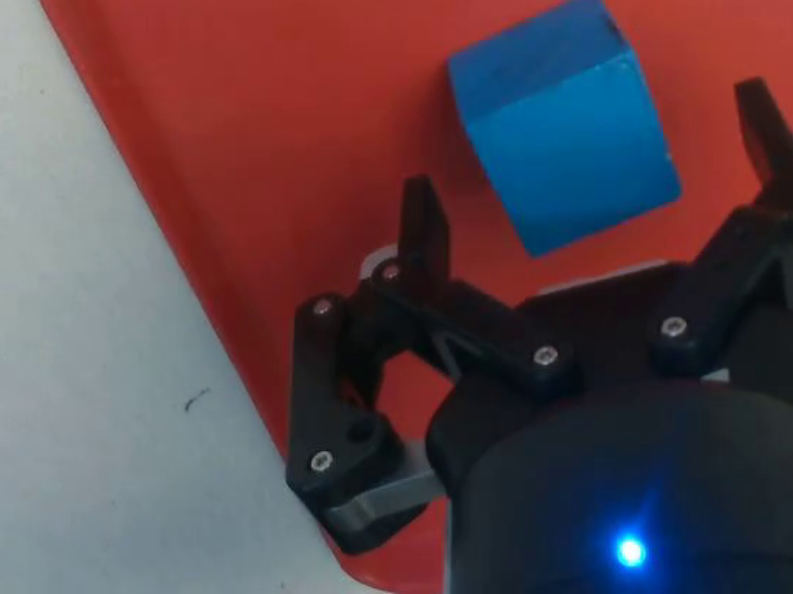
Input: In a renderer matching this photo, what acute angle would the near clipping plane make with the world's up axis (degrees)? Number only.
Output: 52
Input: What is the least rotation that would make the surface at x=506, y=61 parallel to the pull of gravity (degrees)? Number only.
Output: 0
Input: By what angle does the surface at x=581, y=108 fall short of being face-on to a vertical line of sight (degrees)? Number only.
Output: 4
